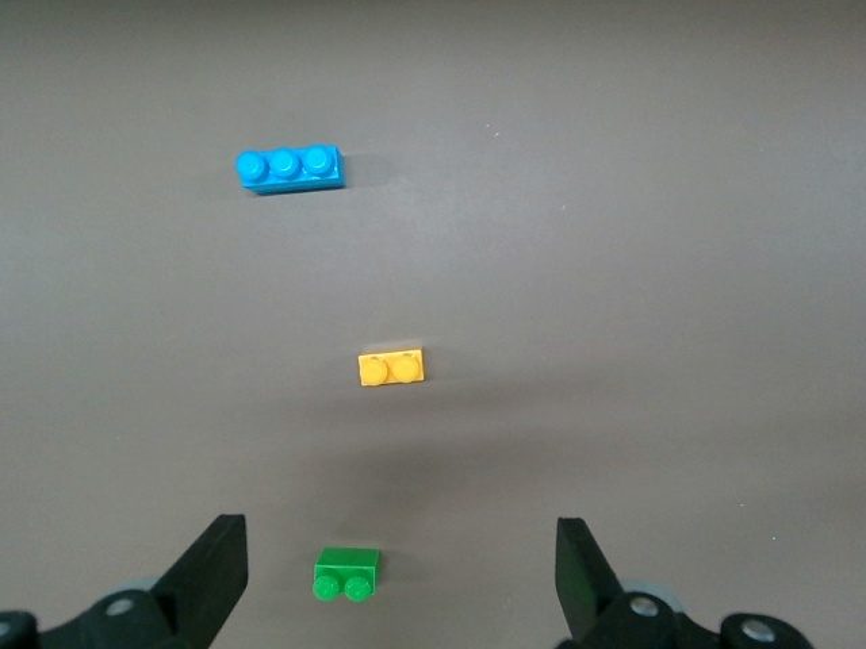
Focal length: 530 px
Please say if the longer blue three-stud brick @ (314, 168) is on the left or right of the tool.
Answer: Left
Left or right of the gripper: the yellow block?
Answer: Left
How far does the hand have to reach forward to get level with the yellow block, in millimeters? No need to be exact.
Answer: 347mm
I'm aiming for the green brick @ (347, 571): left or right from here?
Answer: Left
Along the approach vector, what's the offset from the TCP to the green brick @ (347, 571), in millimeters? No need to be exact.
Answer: 354mm
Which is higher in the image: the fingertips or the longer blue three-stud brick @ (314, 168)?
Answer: The longer blue three-stud brick @ (314, 168)
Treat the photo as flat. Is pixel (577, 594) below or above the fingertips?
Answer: Below
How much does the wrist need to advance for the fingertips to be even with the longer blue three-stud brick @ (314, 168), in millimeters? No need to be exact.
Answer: 343mm
